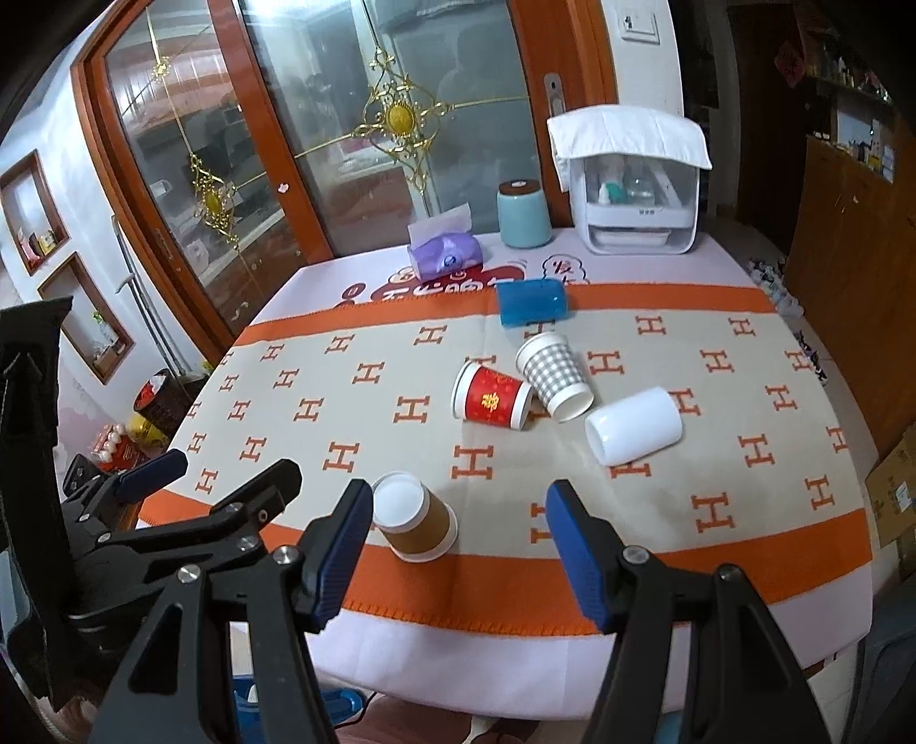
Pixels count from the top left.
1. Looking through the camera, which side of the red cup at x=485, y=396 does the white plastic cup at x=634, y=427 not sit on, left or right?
Left
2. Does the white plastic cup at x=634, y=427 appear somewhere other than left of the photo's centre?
Yes
